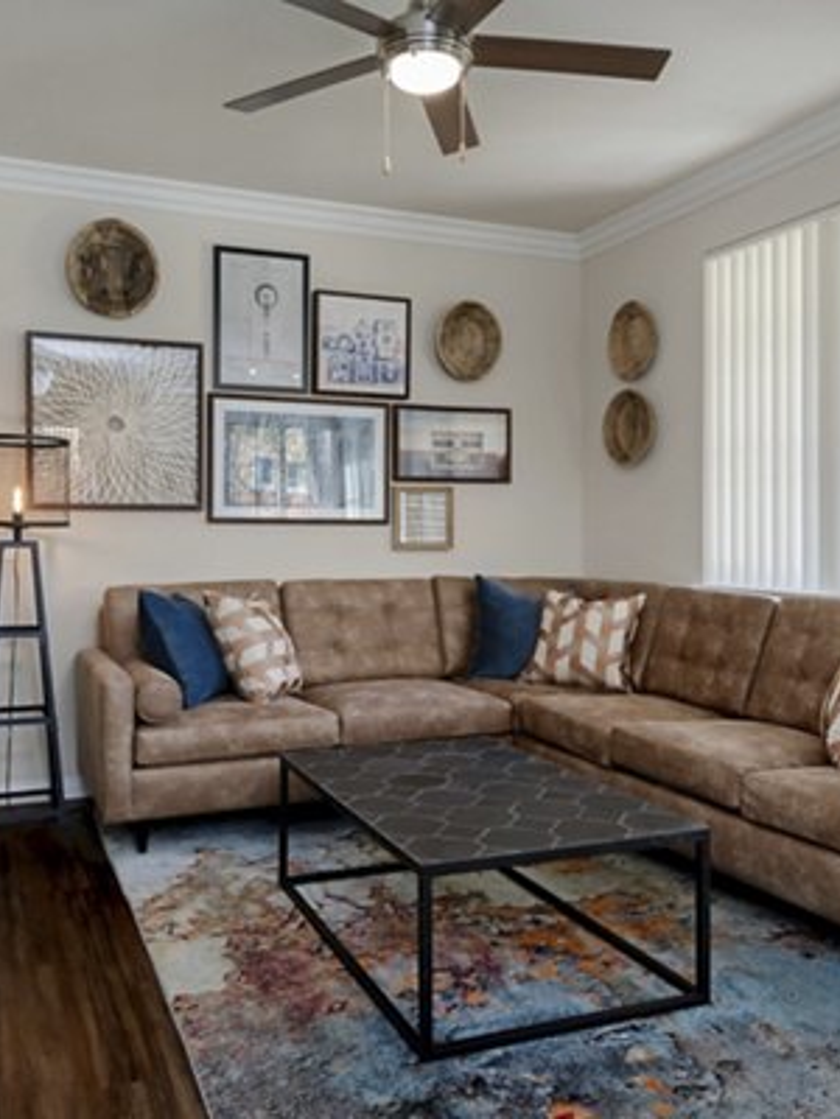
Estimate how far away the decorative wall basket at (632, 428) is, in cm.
475.8
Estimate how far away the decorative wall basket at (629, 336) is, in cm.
471.9
